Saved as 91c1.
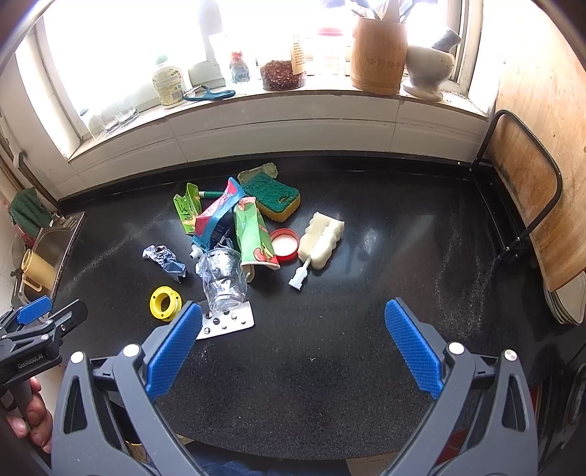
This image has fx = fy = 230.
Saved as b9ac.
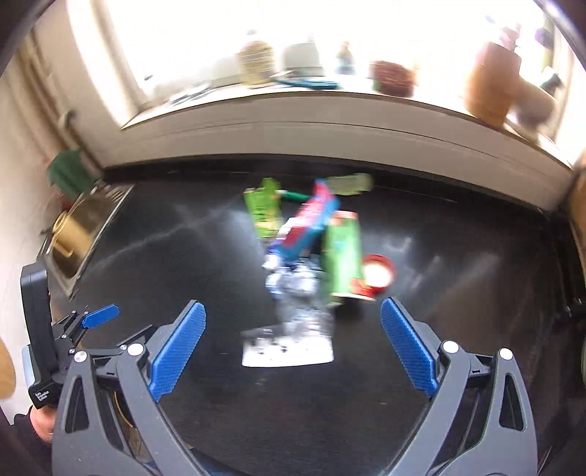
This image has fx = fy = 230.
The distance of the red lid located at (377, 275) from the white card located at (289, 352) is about 141mm.
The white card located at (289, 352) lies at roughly 230mm from the camera.
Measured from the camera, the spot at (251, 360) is 229mm away.
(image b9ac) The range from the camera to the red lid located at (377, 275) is 263mm.
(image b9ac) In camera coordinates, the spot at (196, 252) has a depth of 326mm.
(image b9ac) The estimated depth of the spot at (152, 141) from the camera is 413mm.
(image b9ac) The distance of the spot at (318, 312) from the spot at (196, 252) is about 206mm.
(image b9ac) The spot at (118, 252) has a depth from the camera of 343mm.
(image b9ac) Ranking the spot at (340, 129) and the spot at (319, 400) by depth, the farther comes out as the spot at (340, 129).
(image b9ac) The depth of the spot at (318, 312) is 252mm.
